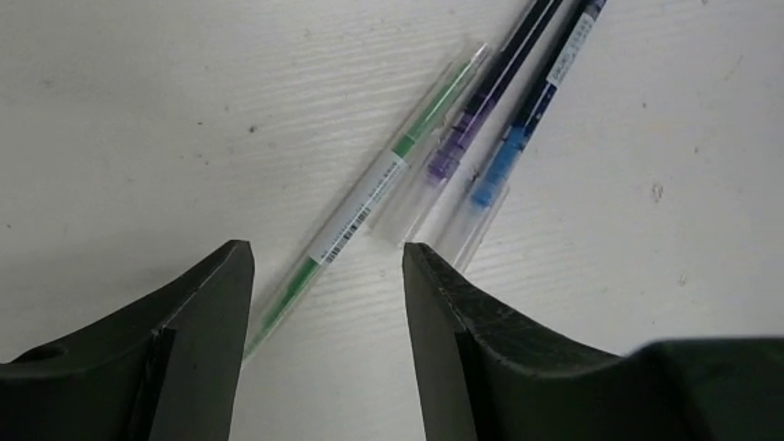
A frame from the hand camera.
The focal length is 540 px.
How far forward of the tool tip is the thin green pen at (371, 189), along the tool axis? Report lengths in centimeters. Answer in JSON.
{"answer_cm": 4.6}
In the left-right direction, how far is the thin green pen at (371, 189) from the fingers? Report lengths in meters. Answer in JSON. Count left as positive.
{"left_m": -0.015}
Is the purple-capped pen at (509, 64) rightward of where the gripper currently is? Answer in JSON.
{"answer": true}
